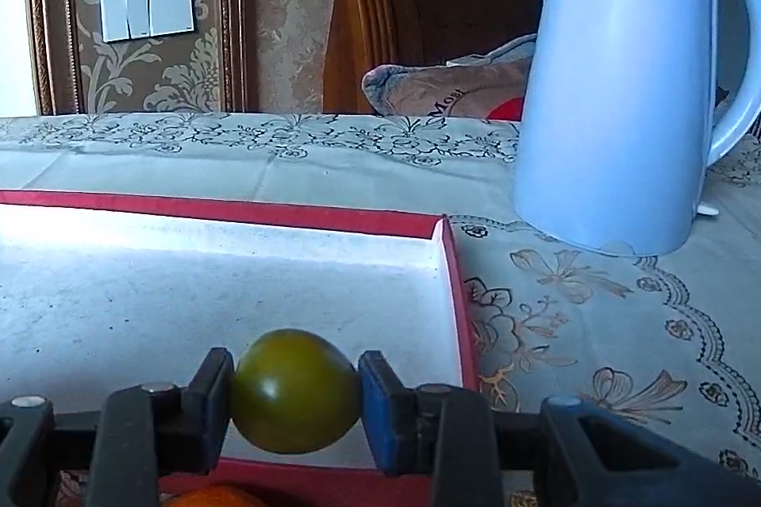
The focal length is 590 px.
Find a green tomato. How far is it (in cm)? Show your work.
Location: (296, 389)
Edges: (295, 329), (295, 453)
Size in pixels = 453 - 329 = 124 px
Real size ≈ 2.8 cm
Distance from the camera = focal length * real size / size in pixels = 590 * 2.8 / 124 = 13.3 cm
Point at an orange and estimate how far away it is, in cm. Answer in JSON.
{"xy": [225, 505], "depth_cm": 16.3}
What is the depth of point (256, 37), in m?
1.188
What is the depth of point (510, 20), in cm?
151.3
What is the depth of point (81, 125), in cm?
65.4
